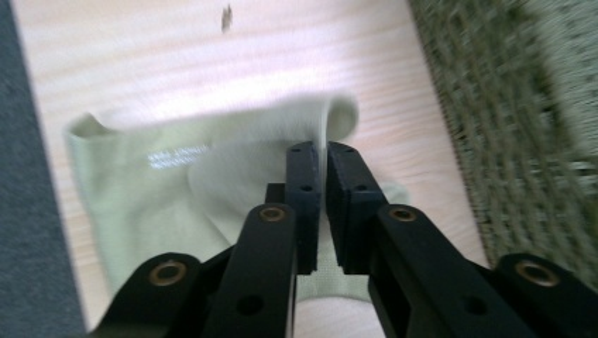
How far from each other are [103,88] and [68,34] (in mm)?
37

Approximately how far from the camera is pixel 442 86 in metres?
0.188

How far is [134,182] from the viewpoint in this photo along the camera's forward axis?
16.2 cm

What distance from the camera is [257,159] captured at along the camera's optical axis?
0.161m

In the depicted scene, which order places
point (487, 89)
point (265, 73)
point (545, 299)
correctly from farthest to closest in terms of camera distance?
point (265, 73) → point (487, 89) → point (545, 299)

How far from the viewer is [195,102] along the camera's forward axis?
175 millimetres

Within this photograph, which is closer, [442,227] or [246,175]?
[246,175]

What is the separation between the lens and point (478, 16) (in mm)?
150

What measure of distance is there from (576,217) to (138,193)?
0.670ft

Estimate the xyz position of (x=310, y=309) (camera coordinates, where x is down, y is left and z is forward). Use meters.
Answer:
(0.079, -0.007, 0.171)

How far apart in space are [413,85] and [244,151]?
114 millimetres

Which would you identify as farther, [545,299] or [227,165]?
[227,165]

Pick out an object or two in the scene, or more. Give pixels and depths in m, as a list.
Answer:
- pale green sock (141, 190): 0.162 m

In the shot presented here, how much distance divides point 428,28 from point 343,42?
0.052 m

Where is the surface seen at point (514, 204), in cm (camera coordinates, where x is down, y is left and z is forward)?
(1.8, -11.1, 15.7)

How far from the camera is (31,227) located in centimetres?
70.9

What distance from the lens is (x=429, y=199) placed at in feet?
0.611

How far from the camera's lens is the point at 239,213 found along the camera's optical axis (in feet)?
0.528
